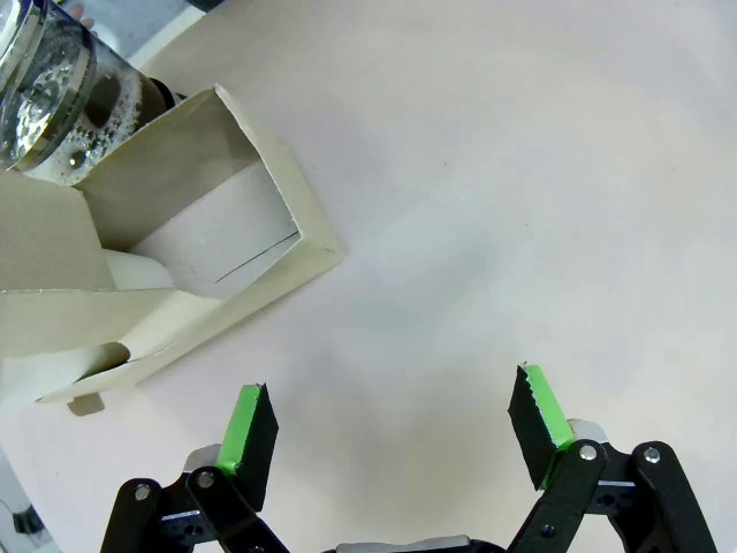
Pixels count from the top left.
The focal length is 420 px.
3D dist the point at (526, 133) to the point at (388, 330) (cm)	15
distance from camera to the point at (526, 133) (cm)	24
the point at (296, 189) to the point at (516, 142) dist (cm)	14
the point at (488, 528) to the point at (549, 183) dist (cm)	22
viewer distance to the point at (488, 528) (cm)	22
range to the point at (244, 242) (cm)	26
